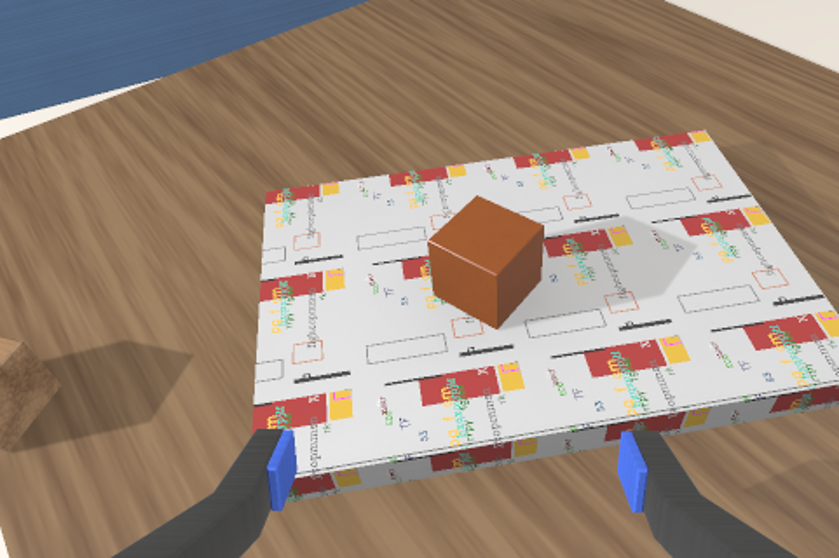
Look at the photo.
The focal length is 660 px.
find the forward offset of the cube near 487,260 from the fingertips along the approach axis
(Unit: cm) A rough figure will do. About 8 cm.
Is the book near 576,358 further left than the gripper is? No.
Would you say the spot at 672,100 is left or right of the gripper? Right.
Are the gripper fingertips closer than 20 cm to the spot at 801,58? No.
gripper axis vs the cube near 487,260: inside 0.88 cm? No.
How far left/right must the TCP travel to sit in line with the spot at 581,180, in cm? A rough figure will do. 5 cm right.
